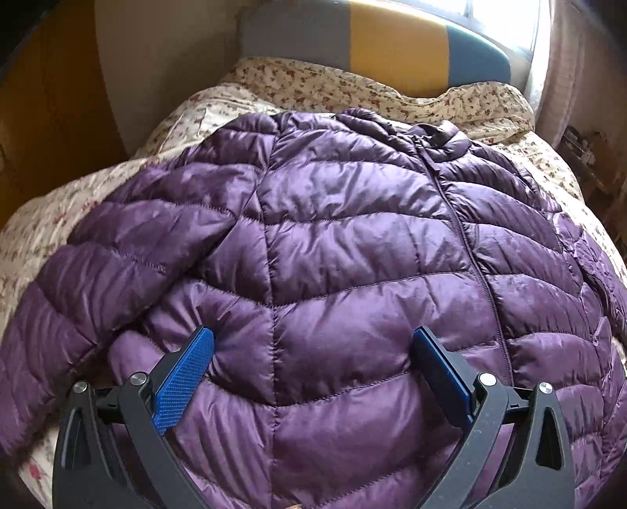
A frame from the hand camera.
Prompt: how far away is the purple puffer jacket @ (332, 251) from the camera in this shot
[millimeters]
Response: 139 mm.

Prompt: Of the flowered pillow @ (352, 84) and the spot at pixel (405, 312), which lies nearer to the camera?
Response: The spot at pixel (405, 312).

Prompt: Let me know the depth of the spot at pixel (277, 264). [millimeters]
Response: 129 mm.

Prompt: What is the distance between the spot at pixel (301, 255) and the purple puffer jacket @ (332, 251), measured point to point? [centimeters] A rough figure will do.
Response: 2 cm.

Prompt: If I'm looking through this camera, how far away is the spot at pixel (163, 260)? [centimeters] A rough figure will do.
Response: 11 cm.

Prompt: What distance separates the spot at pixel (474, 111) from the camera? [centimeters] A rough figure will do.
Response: 65 cm.

